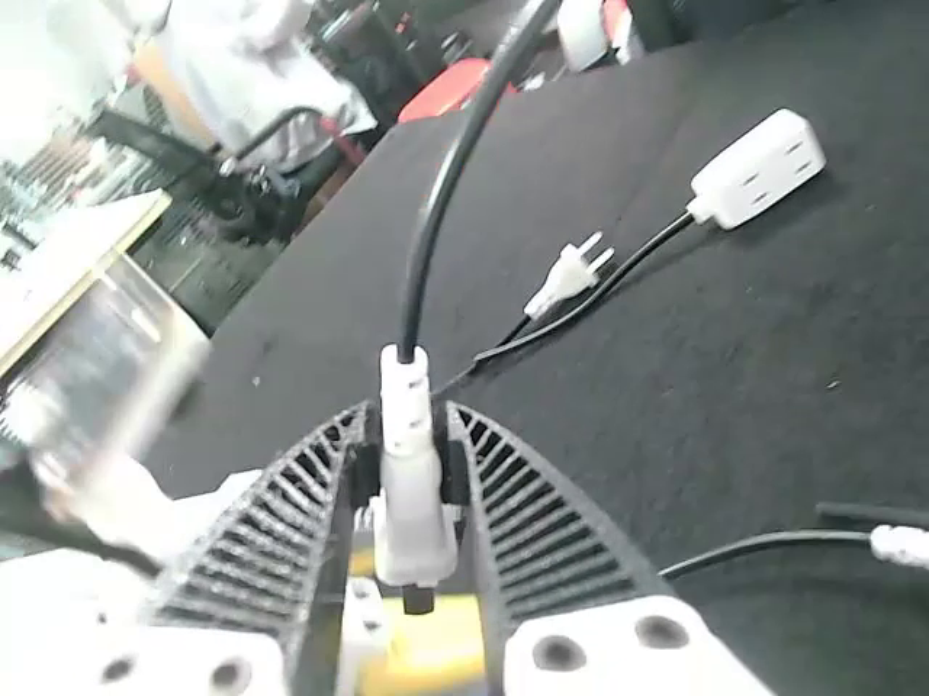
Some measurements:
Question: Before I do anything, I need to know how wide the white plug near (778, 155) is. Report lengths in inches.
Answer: 1.3 in

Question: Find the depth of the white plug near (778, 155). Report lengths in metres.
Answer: 0.293 m or so.

